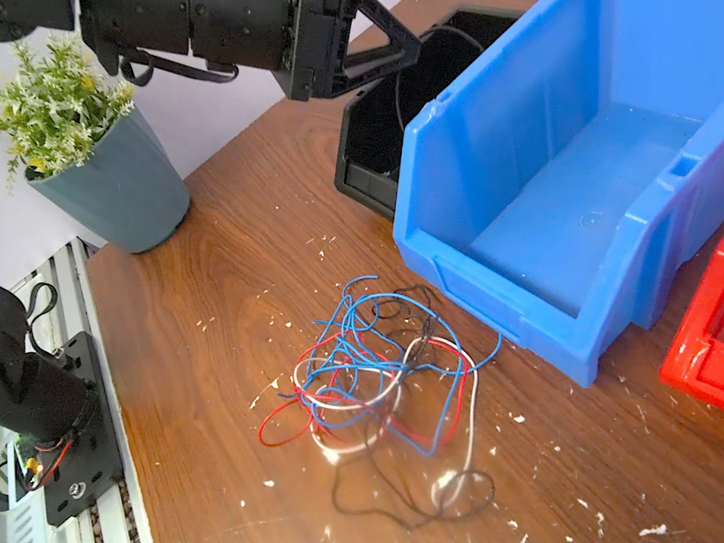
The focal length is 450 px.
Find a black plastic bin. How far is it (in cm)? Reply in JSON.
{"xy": [379, 110], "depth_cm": 40.9}
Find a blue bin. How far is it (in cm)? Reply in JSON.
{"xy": [581, 158], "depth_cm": 37.2}
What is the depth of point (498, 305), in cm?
26.7
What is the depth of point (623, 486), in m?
0.241
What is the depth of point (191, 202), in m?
0.583
